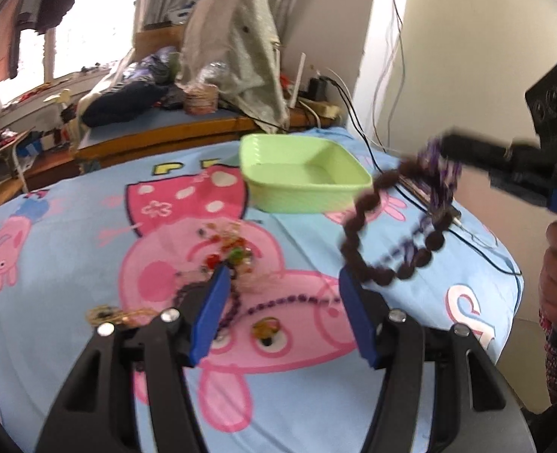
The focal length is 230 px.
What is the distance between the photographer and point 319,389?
0.474 feet

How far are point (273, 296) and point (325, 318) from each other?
51mm

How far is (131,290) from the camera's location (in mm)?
183

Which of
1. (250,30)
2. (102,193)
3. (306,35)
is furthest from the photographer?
(306,35)

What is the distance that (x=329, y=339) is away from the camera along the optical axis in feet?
0.586

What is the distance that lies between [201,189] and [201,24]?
63.8cm

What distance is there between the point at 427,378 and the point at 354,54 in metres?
0.694

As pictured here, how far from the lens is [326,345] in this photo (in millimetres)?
174

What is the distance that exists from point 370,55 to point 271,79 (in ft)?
0.988

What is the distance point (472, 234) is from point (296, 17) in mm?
863

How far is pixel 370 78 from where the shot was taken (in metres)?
0.523

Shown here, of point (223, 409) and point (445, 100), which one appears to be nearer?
point (223, 409)

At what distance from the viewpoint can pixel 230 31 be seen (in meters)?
0.388

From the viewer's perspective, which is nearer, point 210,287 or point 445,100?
point 210,287

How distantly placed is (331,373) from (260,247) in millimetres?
147

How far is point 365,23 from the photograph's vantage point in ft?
1.315

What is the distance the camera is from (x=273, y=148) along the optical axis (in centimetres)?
38.3

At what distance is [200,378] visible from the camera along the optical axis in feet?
0.460

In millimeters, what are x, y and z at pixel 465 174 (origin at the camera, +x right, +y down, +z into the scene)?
(479, -127, 442)

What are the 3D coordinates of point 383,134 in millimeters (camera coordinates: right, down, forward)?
(329, -285, 633)

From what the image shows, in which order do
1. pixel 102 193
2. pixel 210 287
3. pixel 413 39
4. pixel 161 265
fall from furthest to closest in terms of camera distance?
pixel 413 39 → pixel 102 193 → pixel 161 265 → pixel 210 287

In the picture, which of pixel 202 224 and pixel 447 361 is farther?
pixel 202 224

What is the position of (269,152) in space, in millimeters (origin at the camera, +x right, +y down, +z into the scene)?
(-15, -127, 384)
